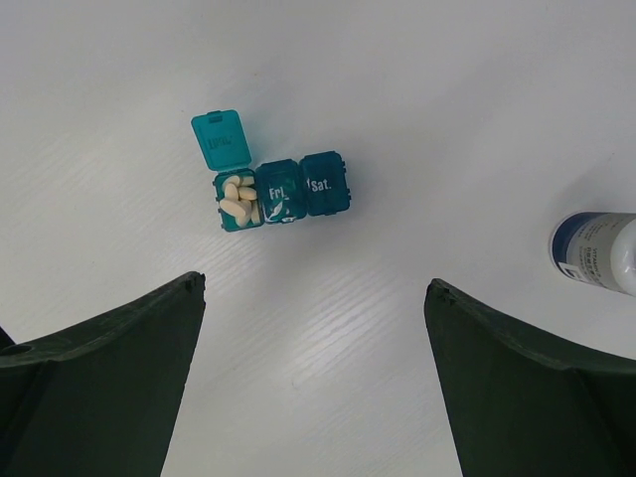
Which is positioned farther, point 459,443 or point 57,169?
point 57,169

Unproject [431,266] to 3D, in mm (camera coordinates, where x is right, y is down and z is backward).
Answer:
(82, 21, -284)

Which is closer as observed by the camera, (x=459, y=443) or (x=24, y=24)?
(x=459, y=443)

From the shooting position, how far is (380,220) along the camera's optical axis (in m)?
0.28

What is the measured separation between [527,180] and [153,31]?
0.28 m

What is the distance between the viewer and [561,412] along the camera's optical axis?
0.06 meters

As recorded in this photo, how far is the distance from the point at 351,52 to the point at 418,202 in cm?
11.5

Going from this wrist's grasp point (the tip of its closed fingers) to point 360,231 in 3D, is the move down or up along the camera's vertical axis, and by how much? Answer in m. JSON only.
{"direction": "up", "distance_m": 0.023}

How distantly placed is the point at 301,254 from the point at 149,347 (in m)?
0.18

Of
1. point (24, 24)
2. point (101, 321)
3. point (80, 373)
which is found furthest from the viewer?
point (24, 24)

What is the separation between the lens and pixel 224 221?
10.05 inches

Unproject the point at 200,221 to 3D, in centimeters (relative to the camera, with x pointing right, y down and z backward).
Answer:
(-8.5, -1.2, -27.7)

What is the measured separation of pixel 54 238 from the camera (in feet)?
0.90

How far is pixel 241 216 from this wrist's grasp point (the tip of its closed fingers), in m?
0.12

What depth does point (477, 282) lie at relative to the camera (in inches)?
11.25

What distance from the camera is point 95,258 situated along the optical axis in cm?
27.7

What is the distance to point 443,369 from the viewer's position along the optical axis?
0.12 meters

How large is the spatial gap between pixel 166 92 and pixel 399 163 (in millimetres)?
170

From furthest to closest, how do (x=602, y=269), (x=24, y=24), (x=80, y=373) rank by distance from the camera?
1. (x=24, y=24)
2. (x=602, y=269)
3. (x=80, y=373)

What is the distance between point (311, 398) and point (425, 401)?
8.7cm

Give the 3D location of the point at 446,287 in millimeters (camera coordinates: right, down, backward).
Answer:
(42, 16, -128)

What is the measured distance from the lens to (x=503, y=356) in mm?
85

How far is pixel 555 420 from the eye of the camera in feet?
0.22

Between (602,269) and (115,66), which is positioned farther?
(115,66)

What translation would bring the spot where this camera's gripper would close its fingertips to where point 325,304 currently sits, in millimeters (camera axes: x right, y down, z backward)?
(7, 31, -135)

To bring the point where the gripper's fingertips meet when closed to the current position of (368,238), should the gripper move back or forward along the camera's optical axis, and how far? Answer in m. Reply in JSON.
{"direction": "forward", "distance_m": 0.131}

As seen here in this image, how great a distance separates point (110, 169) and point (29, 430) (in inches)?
9.63
